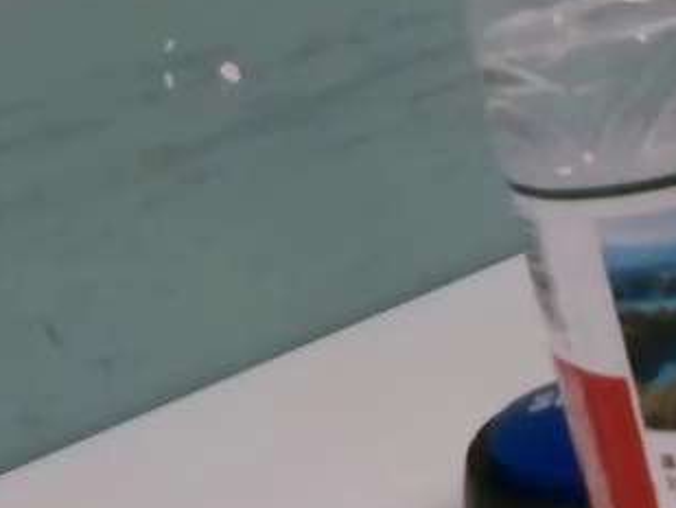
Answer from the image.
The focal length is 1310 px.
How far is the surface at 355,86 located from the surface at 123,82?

0.104 m

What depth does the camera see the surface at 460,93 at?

0.594 m

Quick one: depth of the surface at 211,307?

0.556 m

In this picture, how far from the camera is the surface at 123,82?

0.525 m

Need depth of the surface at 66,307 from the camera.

0.529 m

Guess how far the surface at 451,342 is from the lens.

0.537 m

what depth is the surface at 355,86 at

0.570 m

